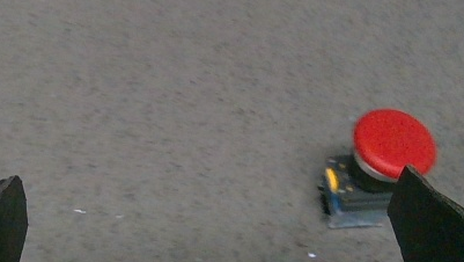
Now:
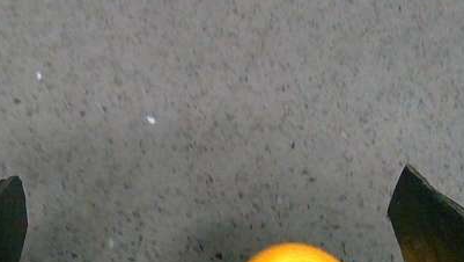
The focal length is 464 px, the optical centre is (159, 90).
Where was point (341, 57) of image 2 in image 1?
out of view
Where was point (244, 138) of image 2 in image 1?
out of view
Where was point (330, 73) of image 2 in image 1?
out of view
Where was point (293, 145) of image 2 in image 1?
out of view
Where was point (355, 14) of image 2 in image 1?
out of view
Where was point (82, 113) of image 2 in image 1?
out of view
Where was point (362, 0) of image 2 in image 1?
out of view
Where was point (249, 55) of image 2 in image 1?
out of view
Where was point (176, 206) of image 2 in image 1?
out of view
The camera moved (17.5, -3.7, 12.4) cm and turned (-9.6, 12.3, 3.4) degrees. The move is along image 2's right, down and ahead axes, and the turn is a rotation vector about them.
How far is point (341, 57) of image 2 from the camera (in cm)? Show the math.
In image 1: out of view, so can't triangulate
Depth ≈ 25.2 cm
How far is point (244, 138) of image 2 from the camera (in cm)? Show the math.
In image 1: out of view, so can't triangulate
Depth ≈ 22.0 cm
